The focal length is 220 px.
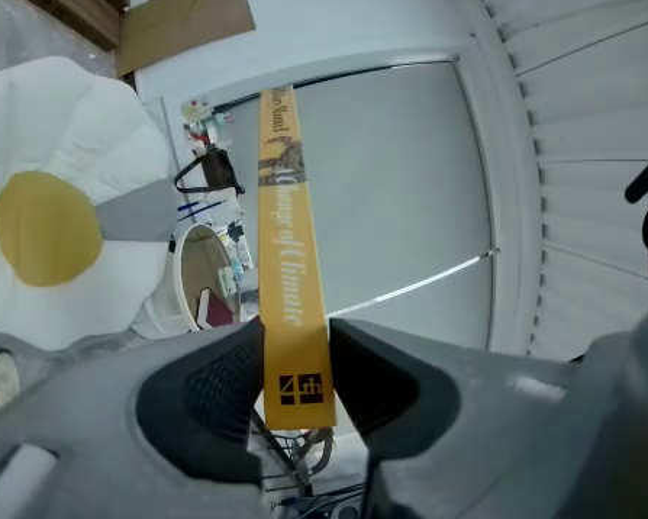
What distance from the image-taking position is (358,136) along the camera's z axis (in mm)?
1290

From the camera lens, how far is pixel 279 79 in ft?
3.237

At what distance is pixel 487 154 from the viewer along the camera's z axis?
142.4cm

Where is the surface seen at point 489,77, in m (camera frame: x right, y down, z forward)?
(1.251, -1.231, 1.045)

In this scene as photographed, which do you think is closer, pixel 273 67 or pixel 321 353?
pixel 321 353

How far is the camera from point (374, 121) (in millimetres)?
1267

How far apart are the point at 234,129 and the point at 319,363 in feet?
4.813

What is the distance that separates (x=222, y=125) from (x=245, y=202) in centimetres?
51.2

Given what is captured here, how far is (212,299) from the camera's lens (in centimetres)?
80.6

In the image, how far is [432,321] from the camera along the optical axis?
76.48 inches

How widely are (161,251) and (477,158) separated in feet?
7.160

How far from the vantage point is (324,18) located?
0.806 metres

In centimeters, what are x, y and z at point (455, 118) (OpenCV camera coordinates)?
(105.3, -103.5, 133.9)

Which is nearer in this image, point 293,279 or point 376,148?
point 293,279

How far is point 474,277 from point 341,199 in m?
1.481

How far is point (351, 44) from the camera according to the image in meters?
0.890

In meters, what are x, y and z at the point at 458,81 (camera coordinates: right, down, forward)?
(1.117, -1.332, 1.237)

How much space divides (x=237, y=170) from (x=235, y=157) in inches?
3.38

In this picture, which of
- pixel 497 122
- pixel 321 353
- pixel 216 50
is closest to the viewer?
pixel 321 353

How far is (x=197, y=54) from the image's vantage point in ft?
2.518

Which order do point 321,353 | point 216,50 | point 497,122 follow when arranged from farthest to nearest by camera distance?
point 497,122 → point 216,50 → point 321,353

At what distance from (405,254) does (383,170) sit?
0.657 m

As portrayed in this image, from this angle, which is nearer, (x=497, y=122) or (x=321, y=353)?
(x=321, y=353)
